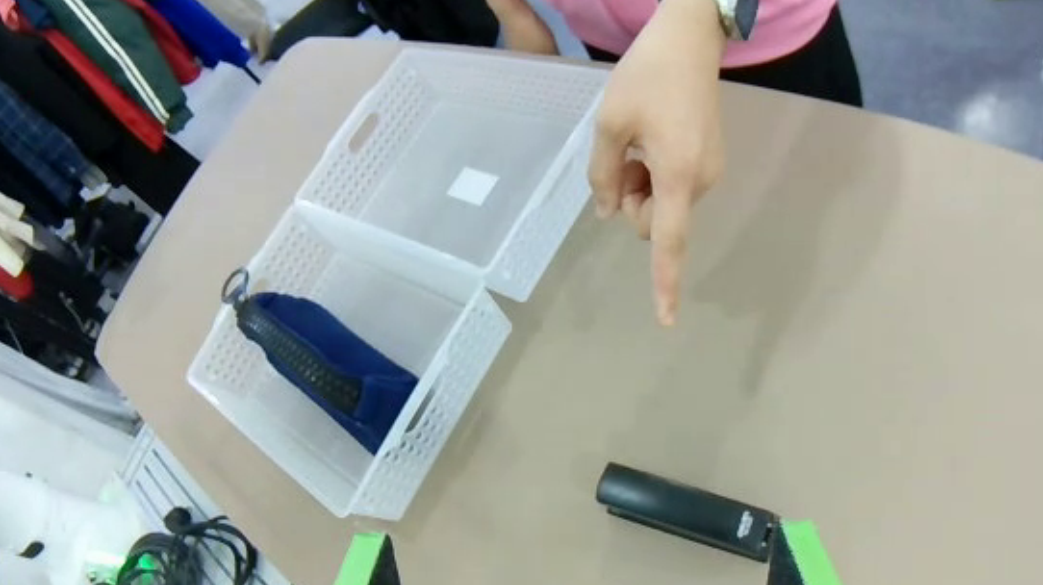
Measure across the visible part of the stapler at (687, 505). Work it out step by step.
Actual span ≈ 3.3 cm
Opposite edges: (677, 536), (693, 487)
Span in pixels = √((693 - 677)² + (536 - 487)²) = 52 px
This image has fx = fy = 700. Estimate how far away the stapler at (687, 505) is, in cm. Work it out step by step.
Distance from the camera = focal length · actual span / span in pixels = 700 · 3.3 / 52 = 44.4 cm
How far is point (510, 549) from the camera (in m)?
0.51
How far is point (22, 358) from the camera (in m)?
1.80
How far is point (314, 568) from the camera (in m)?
0.57
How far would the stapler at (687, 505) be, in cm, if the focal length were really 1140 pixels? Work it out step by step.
Distance from the camera = focal length · actual span / span in pixels = 1140 · 3.3 / 52 = 72.3 cm
